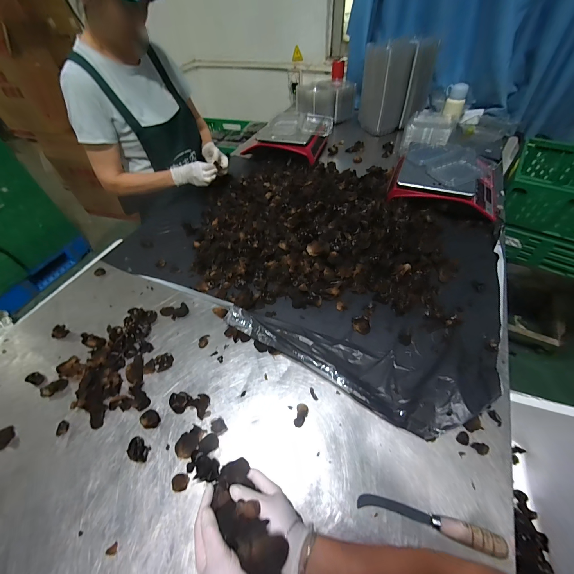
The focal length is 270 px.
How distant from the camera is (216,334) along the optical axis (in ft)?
2.124

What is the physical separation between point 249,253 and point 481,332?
0.606 metres

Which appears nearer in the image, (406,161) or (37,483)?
(37,483)

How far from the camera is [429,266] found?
0.728 metres

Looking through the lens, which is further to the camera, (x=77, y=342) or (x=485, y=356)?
(x=77, y=342)

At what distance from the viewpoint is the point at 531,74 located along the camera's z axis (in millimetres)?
1358

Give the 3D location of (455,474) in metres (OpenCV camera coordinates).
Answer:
(0.281, 0.314, 0.446)

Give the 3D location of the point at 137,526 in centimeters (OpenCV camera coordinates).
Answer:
(-24.5, 39.1, 43.6)

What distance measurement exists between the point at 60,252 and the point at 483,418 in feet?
8.079

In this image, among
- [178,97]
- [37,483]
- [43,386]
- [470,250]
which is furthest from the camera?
[178,97]

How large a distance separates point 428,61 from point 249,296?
1.395 metres

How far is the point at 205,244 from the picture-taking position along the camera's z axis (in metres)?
0.852

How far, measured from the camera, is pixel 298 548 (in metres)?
0.328

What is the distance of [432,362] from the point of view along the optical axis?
1.855ft

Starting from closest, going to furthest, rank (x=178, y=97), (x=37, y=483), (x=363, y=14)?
(x=37, y=483) → (x=178, y=97) → (x=363, y=14)

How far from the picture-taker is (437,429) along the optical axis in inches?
18.87

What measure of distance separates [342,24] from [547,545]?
2432 millimetres

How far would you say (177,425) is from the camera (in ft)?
1.728

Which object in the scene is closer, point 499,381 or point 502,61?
point 499,381

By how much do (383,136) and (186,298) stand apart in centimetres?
125.3

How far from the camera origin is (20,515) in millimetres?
451

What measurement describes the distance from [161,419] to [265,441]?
0.218m

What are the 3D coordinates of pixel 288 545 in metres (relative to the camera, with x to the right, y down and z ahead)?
(0.002, 0.322, 0.332)
